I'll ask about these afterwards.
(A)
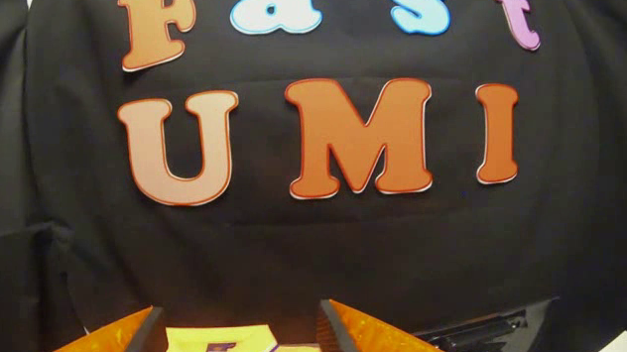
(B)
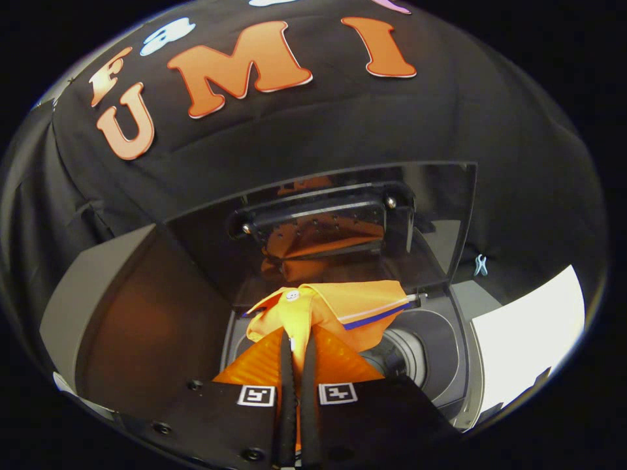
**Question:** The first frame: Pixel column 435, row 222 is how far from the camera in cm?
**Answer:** About 82 centimetres.

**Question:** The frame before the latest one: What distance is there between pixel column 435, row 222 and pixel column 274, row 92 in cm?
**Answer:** Around 57 centimetres.

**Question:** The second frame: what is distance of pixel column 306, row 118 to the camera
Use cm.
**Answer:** Close to 50 centimetres.

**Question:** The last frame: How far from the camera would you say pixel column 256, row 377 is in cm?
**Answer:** About 8 centimetres from the camera.

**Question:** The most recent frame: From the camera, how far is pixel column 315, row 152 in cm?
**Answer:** 58 centimetres, roughly.

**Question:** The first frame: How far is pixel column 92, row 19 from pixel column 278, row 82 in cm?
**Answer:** The distance is about 62 centimetres.

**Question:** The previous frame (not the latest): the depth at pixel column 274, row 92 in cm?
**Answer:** Its depth is about 73 centimetres.

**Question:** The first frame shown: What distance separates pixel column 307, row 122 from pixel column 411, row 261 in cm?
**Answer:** Around 50 centimetres, point to point.

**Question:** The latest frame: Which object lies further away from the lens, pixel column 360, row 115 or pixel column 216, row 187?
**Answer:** I'd go with pixel column 216, row 187.

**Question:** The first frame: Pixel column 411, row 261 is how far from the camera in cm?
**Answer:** Roughly 82 centimetres.

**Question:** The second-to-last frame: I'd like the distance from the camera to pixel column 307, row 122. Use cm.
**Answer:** That's 74 centimetres.

